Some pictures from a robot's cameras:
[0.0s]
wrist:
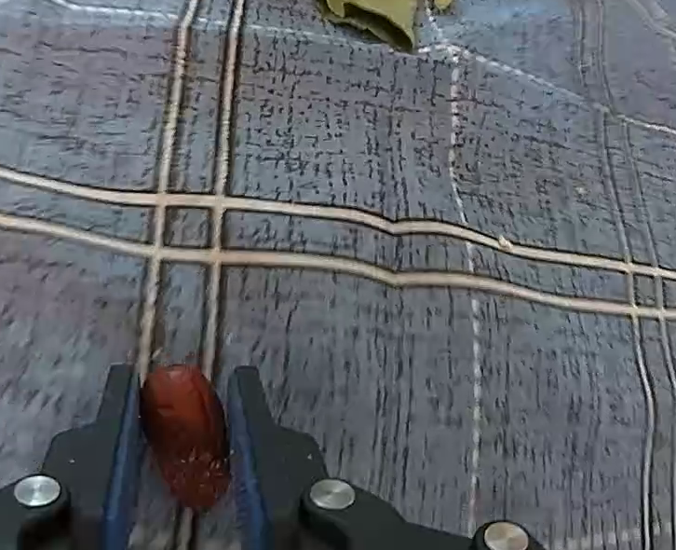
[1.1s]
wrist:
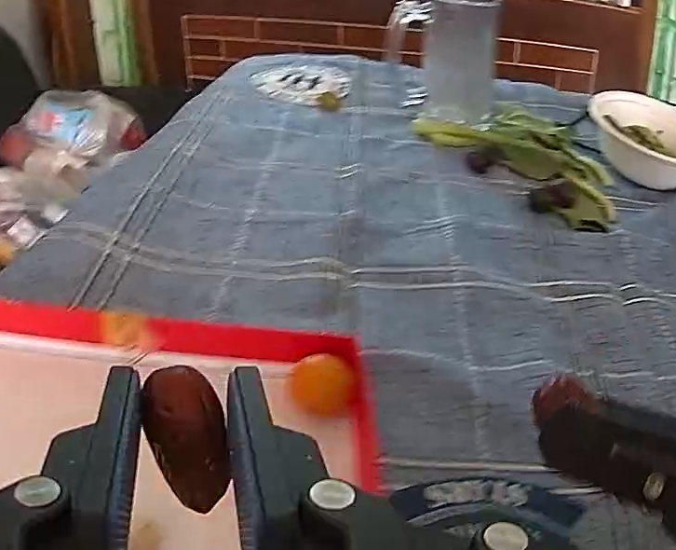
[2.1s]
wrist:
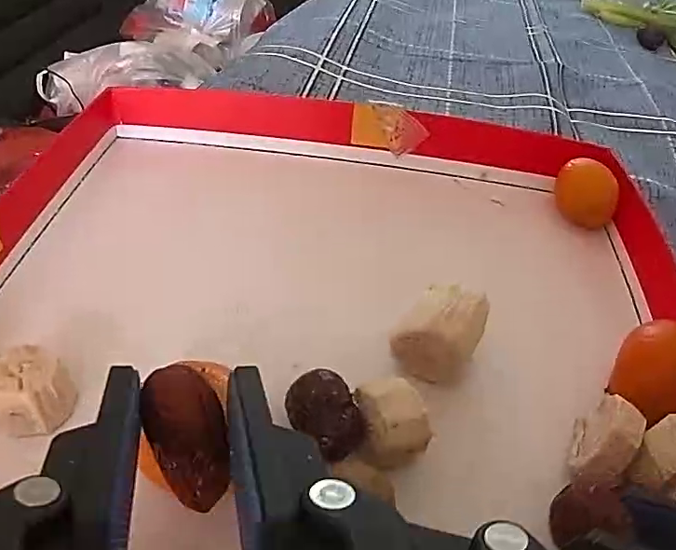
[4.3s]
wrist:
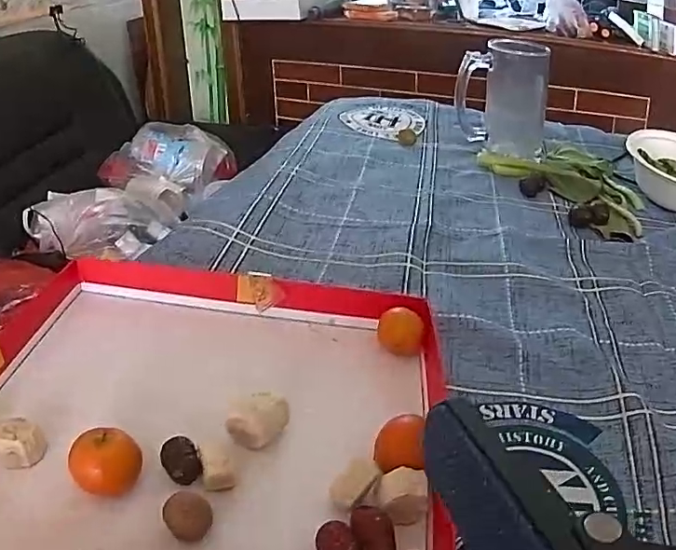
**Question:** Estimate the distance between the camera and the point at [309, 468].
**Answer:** around 28.4 cm

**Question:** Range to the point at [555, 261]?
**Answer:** around 49.0 cm

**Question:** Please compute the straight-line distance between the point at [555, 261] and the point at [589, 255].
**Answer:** around 4.4 cm

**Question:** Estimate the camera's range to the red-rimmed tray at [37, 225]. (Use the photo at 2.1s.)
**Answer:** around 21.0 cm

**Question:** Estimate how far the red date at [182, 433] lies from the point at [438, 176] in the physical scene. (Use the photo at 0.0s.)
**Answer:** around 10.3 cm

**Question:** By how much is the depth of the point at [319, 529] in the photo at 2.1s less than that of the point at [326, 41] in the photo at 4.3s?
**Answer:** 123.6 cm

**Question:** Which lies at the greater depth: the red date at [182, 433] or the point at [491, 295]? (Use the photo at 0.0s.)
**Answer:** the point at [491, 295]

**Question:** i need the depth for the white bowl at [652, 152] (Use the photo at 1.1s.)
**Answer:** around 48.2 cm

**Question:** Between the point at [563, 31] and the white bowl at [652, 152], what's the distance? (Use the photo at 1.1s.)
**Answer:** around 76.0 cm

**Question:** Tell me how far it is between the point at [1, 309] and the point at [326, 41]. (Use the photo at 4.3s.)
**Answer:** around 97.9 cm

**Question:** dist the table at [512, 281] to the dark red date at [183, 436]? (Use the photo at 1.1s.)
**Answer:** around 31.5 cm

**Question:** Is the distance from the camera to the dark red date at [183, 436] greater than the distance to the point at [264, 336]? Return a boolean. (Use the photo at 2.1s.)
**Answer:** false

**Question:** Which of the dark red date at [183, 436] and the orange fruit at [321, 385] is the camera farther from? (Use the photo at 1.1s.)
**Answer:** the orange fruit

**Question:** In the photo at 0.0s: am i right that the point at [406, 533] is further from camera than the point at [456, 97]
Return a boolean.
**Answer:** false

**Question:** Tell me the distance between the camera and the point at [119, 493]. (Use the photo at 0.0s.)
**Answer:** around 7.9 cm

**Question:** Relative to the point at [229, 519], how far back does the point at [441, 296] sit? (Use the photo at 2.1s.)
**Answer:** around 3.6 cm

